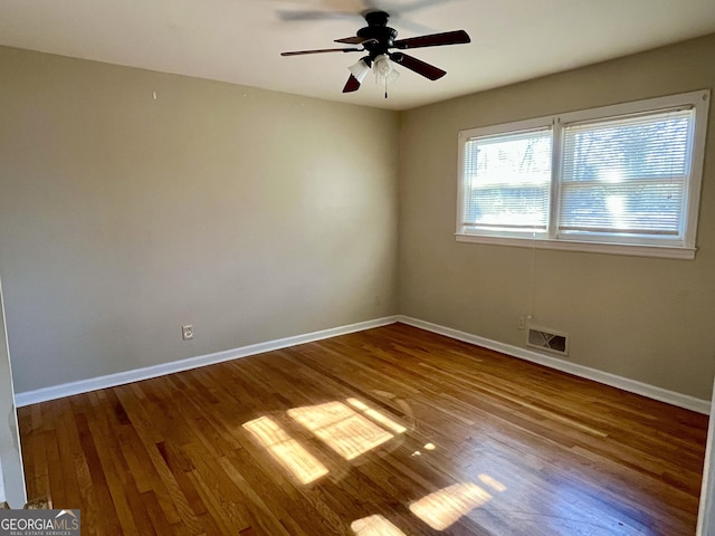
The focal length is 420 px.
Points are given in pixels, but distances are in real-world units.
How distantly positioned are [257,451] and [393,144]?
12.4ft

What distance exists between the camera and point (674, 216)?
304 centimetres

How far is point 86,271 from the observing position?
3299mm

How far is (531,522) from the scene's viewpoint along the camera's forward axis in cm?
197

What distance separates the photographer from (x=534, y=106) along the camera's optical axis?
377cm

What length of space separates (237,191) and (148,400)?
194 cm

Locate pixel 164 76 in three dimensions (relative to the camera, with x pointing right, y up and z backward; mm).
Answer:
(-1594, 1585, -3477)

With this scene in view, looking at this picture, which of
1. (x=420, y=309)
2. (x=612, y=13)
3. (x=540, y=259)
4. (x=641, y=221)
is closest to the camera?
(x=612, y=13)

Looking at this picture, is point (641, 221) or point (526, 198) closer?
point (641, 221)

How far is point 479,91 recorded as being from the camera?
414 centimetres

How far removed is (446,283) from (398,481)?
2.77 m

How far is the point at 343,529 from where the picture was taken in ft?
6.31

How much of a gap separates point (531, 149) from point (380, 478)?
312cm

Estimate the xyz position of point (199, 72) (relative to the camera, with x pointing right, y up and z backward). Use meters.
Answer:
(-1.31, 1.63, -3.48)

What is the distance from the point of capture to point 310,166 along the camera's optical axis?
4.39m

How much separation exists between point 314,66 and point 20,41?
1988 mm

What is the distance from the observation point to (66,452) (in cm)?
252

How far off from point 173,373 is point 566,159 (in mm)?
3898

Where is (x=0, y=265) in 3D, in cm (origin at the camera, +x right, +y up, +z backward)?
(-254, 2, -300)

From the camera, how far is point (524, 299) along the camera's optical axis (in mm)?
4008

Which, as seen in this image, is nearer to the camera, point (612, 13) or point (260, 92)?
point (612, 13)

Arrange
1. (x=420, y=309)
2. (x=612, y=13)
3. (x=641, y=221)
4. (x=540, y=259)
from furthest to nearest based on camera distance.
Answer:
(x=420, y=309)
(x=540, y=259)
(x=641, y=221)
(x=612, y=13)
